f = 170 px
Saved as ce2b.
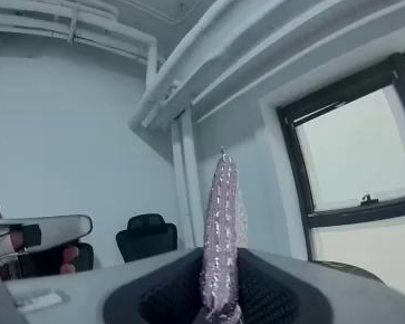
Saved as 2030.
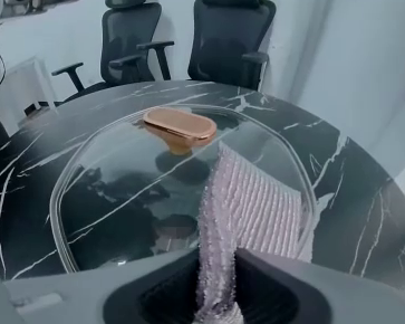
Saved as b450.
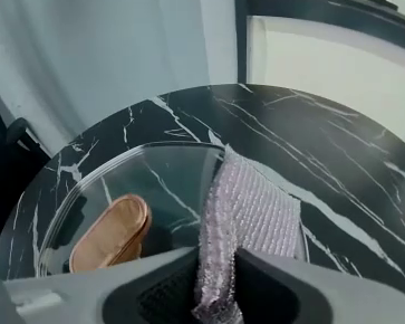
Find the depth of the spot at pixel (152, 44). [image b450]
36.2 centimeters
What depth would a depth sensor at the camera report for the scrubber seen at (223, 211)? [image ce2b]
10.8 centimeters
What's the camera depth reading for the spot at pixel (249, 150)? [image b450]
22.7 centimeters
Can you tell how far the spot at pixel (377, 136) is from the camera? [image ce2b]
73.3 centimeters
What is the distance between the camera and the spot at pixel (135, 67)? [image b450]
43.5 centimeters
